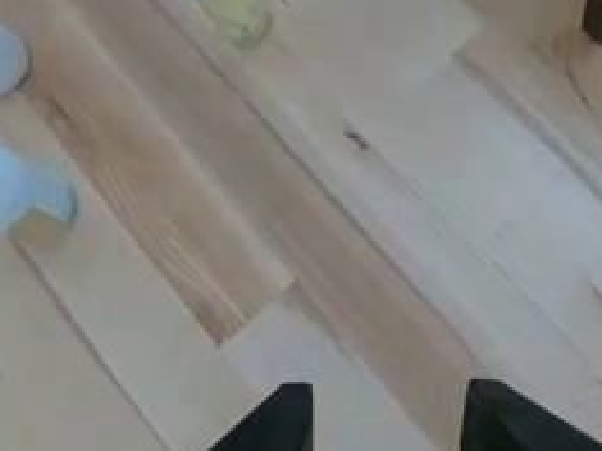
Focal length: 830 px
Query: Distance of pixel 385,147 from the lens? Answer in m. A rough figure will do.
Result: Its depth is about 0.35 m.
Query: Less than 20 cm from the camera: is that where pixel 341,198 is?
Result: no
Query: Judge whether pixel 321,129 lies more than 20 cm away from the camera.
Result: yes
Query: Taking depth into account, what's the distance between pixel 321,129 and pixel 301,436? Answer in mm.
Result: I get 284 mm.
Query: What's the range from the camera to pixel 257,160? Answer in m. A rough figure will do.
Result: Somewhere near 0.37 m.
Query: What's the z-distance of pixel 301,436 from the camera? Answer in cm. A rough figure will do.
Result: 9 cm or so.
